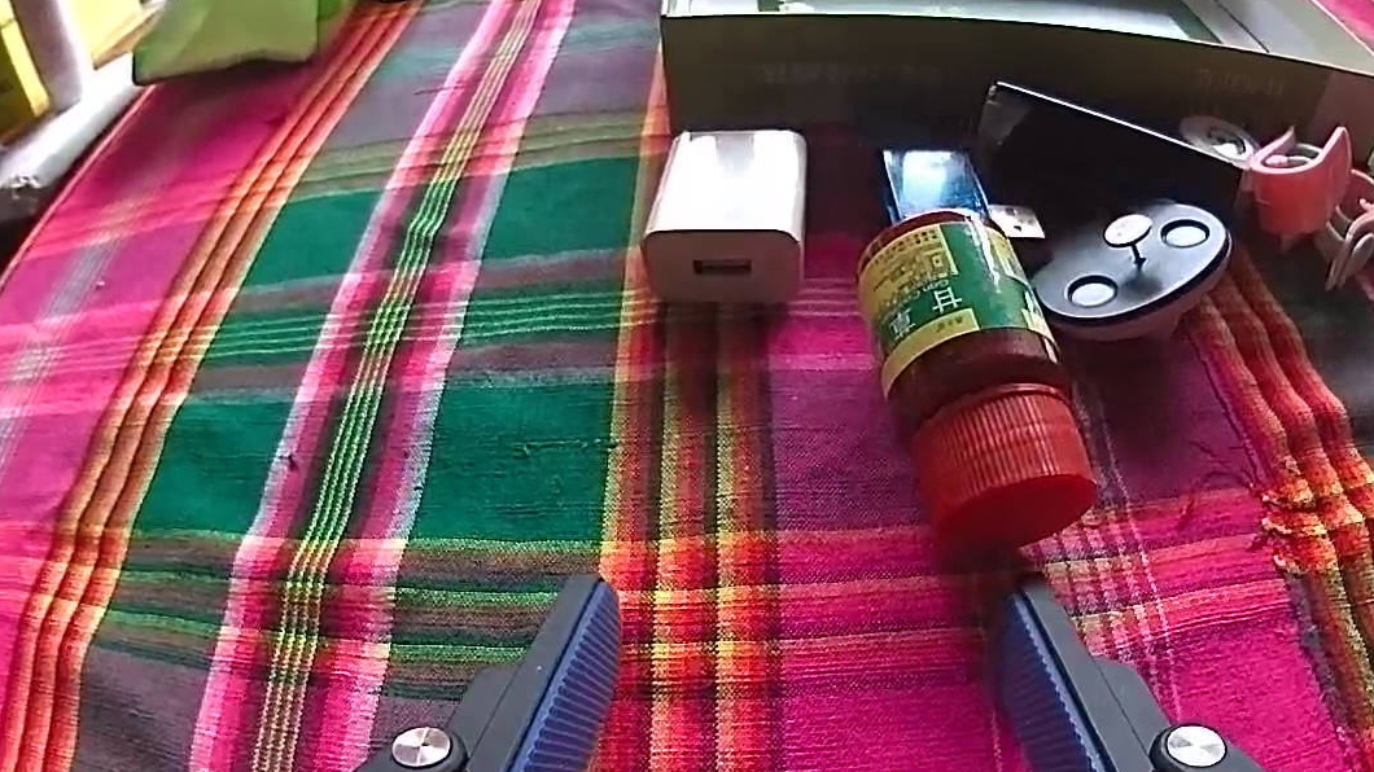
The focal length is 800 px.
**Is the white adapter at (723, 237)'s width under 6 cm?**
yes

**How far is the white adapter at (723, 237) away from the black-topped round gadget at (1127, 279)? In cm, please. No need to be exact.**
8

